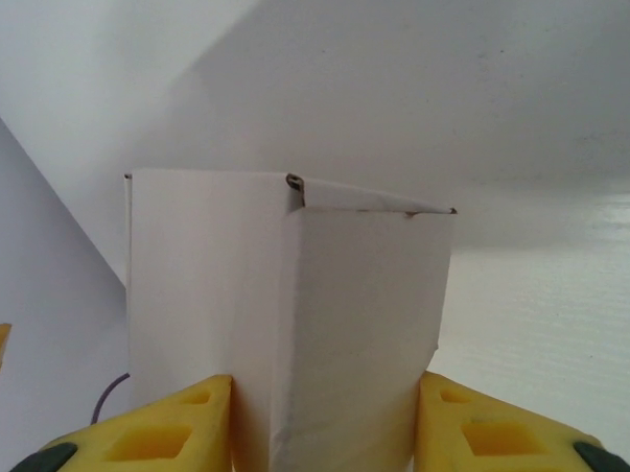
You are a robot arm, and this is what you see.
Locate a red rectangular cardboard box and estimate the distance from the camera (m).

No red rectangular cardboard box in view, so I can't say.

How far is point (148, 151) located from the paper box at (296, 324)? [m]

0.25 m.

